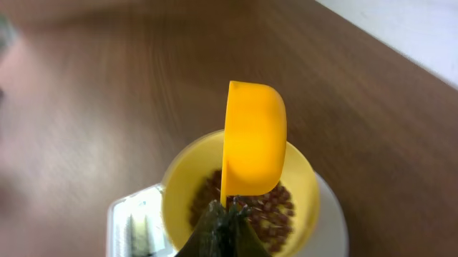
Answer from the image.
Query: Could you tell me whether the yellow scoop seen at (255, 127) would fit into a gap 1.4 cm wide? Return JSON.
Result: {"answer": false}
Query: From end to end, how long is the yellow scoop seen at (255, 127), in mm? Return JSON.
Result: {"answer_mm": 56}
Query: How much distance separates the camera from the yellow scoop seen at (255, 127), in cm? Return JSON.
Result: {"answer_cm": 10.7}
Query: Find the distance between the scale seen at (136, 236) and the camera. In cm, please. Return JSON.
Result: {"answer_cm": 22.7}
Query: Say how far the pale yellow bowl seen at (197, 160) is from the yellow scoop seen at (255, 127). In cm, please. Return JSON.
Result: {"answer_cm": 12.0}
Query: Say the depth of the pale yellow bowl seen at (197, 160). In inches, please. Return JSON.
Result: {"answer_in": 8.5}
